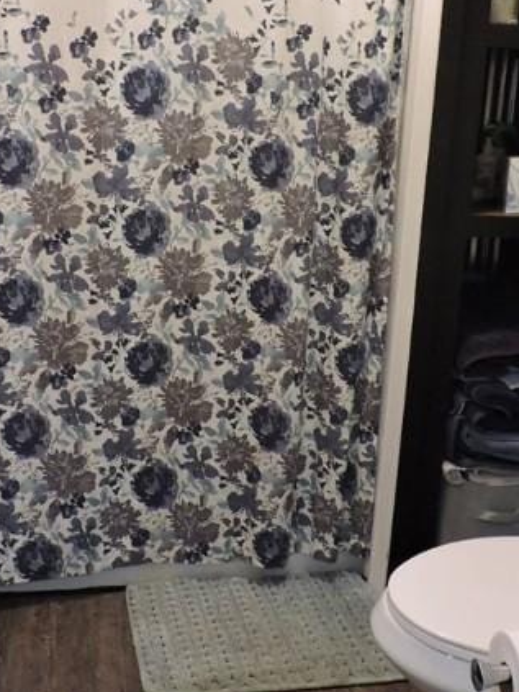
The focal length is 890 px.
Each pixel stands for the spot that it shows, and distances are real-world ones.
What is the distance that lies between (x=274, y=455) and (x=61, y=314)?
65cm

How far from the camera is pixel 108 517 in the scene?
7.34ft

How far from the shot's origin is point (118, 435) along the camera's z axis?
2181 mm

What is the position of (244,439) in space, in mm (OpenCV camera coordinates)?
(-39, 232, 2264)

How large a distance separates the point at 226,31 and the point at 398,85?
1.42 feet

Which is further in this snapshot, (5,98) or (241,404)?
(241,404)

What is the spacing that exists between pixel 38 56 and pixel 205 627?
138cm

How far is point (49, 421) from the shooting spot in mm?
2118

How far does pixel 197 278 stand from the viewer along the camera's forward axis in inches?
83.3

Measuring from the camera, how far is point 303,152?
6.88 feet

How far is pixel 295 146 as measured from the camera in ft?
6.85

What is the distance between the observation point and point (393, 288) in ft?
7.07

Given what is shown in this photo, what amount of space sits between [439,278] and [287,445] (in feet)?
1.92

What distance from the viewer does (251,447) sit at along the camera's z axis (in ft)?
7.47

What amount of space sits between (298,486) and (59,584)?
657 millimetres

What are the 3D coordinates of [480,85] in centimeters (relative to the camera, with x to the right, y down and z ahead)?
(48, -57, 193)

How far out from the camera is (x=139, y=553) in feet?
7.52

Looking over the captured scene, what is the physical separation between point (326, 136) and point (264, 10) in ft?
1.07

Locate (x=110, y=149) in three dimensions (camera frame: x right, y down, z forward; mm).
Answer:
(-339, -448, 1976)

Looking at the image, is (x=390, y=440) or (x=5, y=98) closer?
(x=5, y=98)

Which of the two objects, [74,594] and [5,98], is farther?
[74,594]
